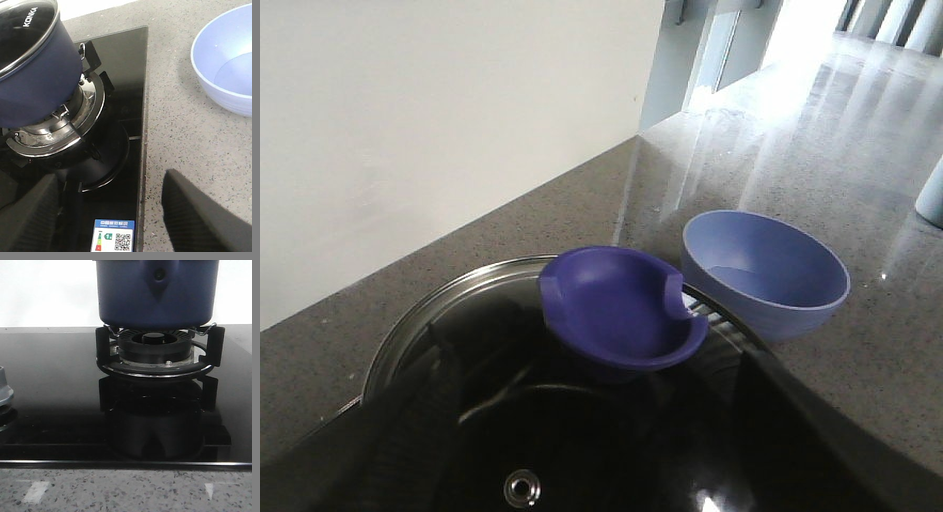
Q1. Say the depth of pixel (x=24, y=215).
[1] 7.8 centimeters [2] 15.5 centimeters
A1. [1]

Q2. Give me the range from the camera to the speckled bench at pixel (x=193, y=136).
[1] 3.5 centimeters [2] 15.2 centimeters [3] 7.3 centimeters [4] 31.9 centimeters
A2. [4]

Q3. quick check: the light-blue bowl at pixel (x=238, y=58) or pixel (x=76, y=217) closer to cam?
[1] the light-blue bowl at pixel (x=238, y=58) [2] pixel (x=76, y=217)
A3. [2]

Q4. Using depth, how far is the speckled bench at pixel (x=193, y=136) from the light-blue bowl at pixel (x=238, y=58)?
[1] 12.3 centimeters [2] 5.9 centimeters
A4. [1]

Q5. Give the 3D distance separating pixel (x=104, y=228) and pixel (x=61, y=89).
[1] 4.0 centimeters [2] 16.6 centimeters [3] 8.1 centimeters
A5. [2]

Q6. When you look at this picture and think about how far things are from the camera, which would you say is nearer, pixel (x=61, y=89) or pixel (x=111, y=108)?
[1] pixel (x=111, y=108) [2] pixel (x=61, y=89)
A6. [2]

Q7. Camera distance of pixel (x=233, y=150)?
[1] 29.5 centimeters [2] 61.3 centimeters
A7. [1]

Q8. Depth of pixel (x=65, y=39) from the viewer?
[1] 93.2 centimeters [2] 30.3 centimeters [3] 53.1 centimeters
A8. [2]

